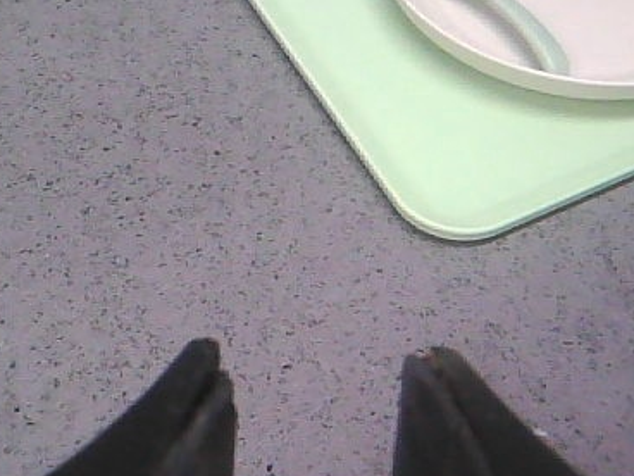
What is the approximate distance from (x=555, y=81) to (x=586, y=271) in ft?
0.314

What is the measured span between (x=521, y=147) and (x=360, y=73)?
9.2cm

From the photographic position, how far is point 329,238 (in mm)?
379

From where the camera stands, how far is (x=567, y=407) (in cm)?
33.2

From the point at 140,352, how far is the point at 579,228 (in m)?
0.201

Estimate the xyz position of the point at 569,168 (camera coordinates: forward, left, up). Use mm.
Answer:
(401, -121, 33)

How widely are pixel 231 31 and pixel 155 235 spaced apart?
14.1cm

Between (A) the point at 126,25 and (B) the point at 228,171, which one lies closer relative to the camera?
(B) the point at 228,171

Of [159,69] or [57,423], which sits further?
[159,69]

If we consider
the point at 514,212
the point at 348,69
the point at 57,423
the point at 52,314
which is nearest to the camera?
the point at 57,423

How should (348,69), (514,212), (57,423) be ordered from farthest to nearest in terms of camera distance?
(348,69), (514,212), (57,423)

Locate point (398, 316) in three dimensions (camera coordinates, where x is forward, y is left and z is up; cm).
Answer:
(35.5, -3.4, -3.3)

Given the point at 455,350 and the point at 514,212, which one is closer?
the point at 455,350

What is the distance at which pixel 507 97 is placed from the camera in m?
0.428

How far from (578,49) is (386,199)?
0.147 meters

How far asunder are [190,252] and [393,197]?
0.095m

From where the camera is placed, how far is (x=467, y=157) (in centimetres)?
40.4

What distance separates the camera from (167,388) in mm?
101

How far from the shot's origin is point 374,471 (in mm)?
316

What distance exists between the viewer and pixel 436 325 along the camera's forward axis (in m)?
0.353

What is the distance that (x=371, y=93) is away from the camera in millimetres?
430

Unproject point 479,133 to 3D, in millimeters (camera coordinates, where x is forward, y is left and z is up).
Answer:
(414, -80, 51)

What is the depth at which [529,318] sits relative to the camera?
355 mm
